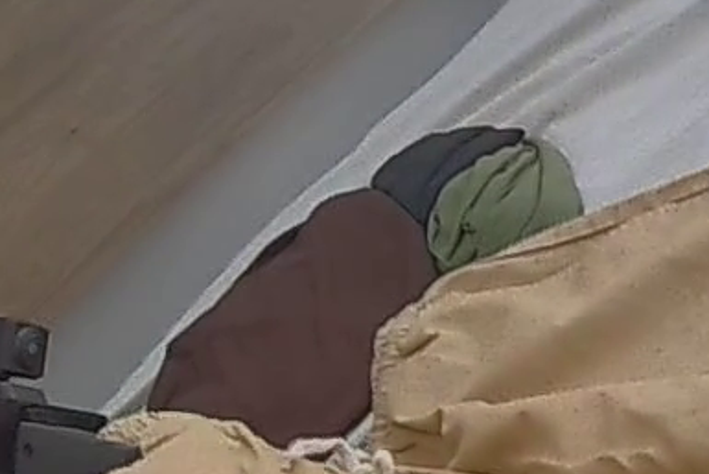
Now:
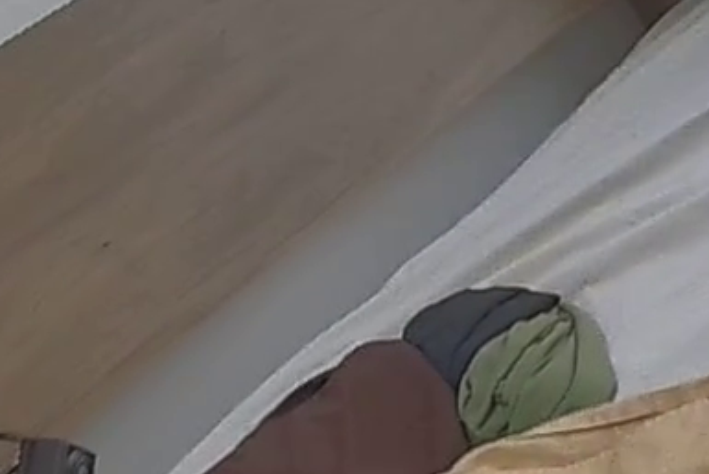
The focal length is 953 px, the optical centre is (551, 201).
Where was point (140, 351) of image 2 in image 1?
[116, 234]
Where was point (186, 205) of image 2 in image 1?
[151, 86]
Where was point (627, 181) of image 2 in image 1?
[588, 23]
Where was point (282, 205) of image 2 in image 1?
[248, 80]
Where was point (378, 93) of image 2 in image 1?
out of view
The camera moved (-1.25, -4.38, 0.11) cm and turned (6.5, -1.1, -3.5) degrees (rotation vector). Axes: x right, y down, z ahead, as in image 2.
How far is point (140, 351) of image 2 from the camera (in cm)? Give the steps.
Match in image 1: (116, 234)
Lens distortion: too large to triangulate
Depth ≈ 101.2 cm
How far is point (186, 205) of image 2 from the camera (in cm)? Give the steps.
Match in image 1: (151, 86)
Lens distortion: too large to triangulate
Depth ≈ 107.1 cm
